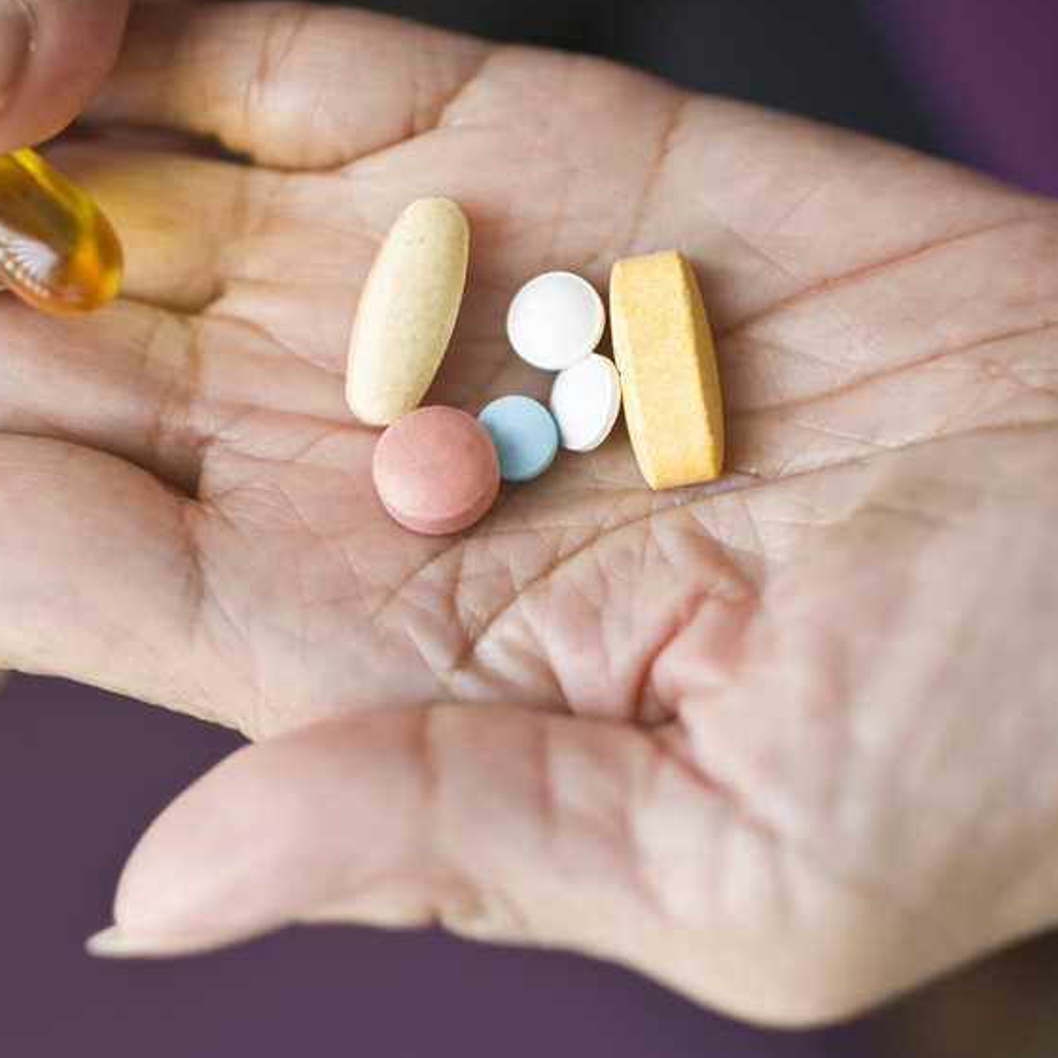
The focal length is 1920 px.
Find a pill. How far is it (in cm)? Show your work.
Location: (667, 370)
Edges: (646, 256), (686, 483)
Apparent size = √((686 − 646)² + (483 − 256)²) = 230 px
Physical size ≈ 1.8 cm
Depth = focal length × physical size / apparent size = 1920 × 1.8 / 230 = 15.0 cm
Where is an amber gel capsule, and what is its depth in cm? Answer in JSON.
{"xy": [31, 229], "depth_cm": 15.0}
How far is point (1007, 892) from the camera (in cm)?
12.2
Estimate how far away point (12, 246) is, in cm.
14.9
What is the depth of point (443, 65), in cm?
17.0
